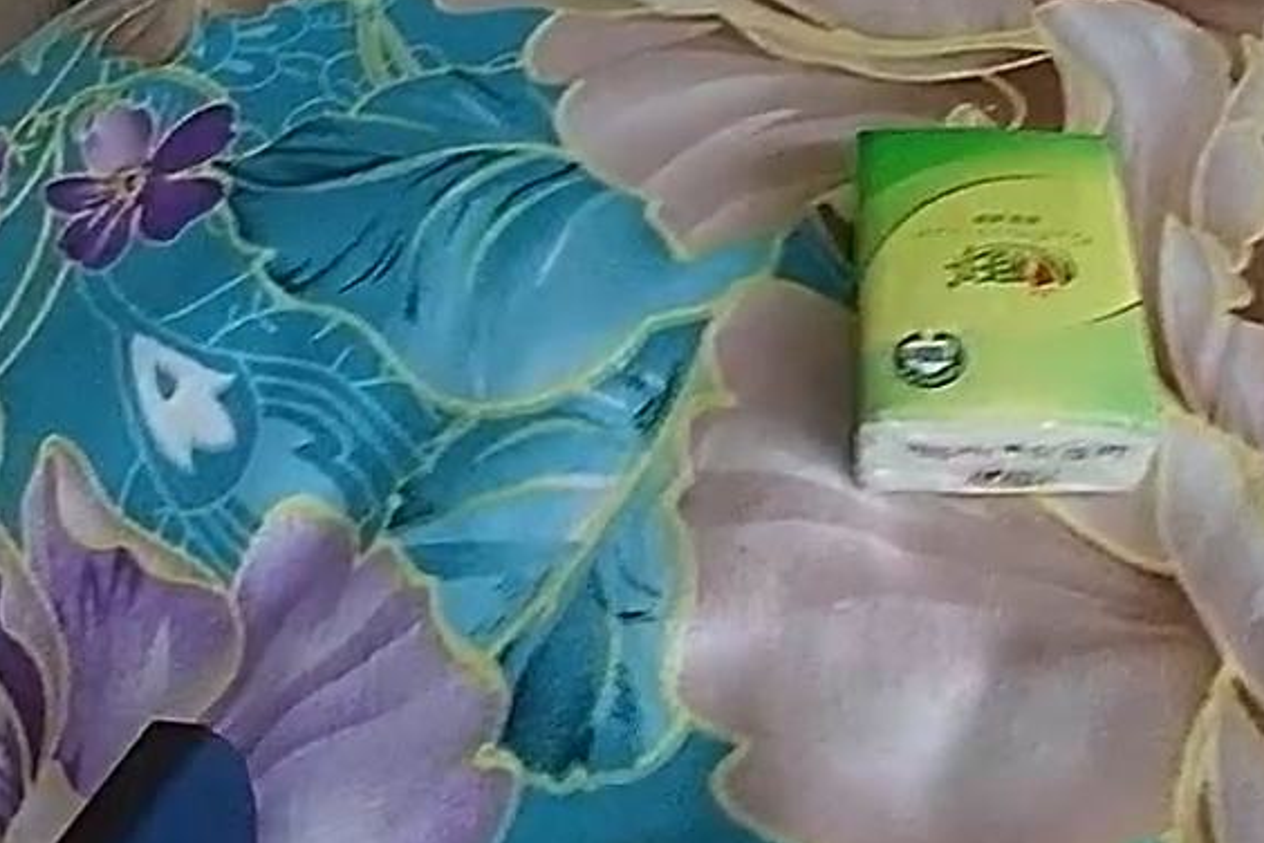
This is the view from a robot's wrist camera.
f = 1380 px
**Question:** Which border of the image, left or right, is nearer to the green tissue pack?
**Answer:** right

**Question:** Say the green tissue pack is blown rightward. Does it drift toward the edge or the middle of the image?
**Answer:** the edge

